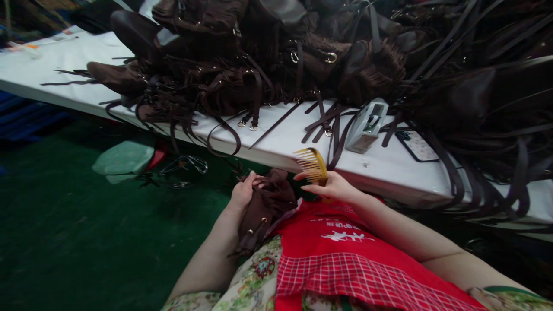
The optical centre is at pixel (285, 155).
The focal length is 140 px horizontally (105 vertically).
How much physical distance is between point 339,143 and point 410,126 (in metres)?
0.323

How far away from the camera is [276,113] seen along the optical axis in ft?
1.823

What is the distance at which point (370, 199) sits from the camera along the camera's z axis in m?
0.278

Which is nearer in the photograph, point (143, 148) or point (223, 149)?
point (223, 149)

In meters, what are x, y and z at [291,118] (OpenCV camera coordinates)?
(0.022, -0.194, 0.536)

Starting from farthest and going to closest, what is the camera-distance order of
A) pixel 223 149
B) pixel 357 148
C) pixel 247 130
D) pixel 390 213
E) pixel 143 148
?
pixel 143 148
pixel 223 149
pixel 247 130
pixel 357 148
pixel 390 213

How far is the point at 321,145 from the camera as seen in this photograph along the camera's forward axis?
46.3 centimetres

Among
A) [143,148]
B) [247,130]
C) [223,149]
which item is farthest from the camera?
[143,148]

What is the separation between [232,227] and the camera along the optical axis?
0.299 m

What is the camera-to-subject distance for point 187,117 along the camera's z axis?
497 mm

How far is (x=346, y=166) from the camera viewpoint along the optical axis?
1.400 ft

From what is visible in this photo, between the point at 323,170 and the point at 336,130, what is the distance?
297mm

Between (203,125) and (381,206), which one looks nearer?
(381,206)

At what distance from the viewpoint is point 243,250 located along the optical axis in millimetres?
246

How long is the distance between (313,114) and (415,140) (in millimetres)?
384

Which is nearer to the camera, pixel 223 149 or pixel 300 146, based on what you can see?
pixel 300 146

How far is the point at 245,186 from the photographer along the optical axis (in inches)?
12.55

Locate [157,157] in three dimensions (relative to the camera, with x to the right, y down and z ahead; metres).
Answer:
(-0.732, 0.013, 0.769)

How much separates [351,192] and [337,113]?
43.0 centimetres

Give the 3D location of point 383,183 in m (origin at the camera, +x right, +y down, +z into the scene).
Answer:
(0.313, 0.120, 0.435)

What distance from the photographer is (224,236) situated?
292 millimetres

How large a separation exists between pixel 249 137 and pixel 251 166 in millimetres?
765

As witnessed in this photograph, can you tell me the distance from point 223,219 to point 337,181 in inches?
10.80
